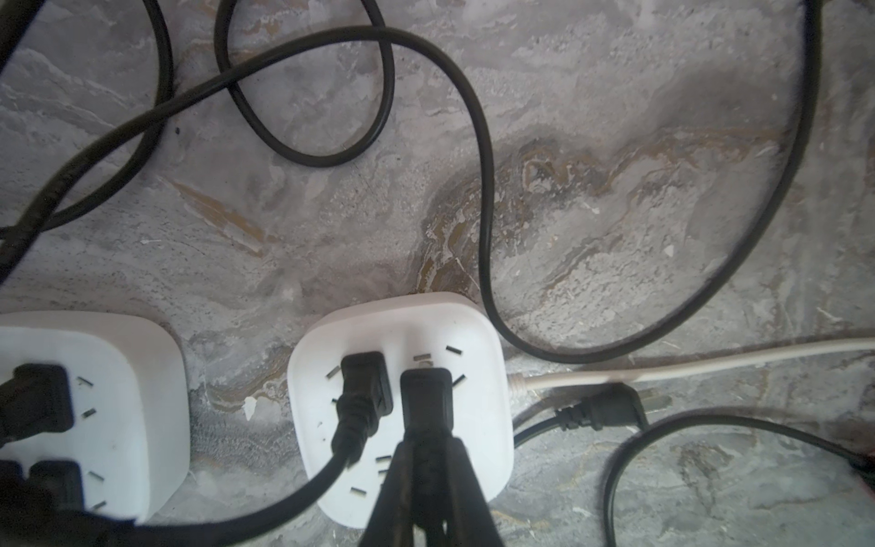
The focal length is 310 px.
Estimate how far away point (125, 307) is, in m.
0.154
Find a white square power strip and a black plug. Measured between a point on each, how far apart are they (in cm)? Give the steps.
White square power strip: pixel (433, 329), depth ~ 13.0 cm
Black plug: pixel (366, 399), depth ~ 11.1 cm
Offset across the image ~ 3.2 cm
Depth offset = 13.0 - 11.1 = 1.9 cm
Distance = sqrt(offset across the image**2 + depth offset**2) = sqrt(3.2**2 + 1.9**2) = 3.7 cm
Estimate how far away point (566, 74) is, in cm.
14.8
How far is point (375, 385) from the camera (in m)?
0.119
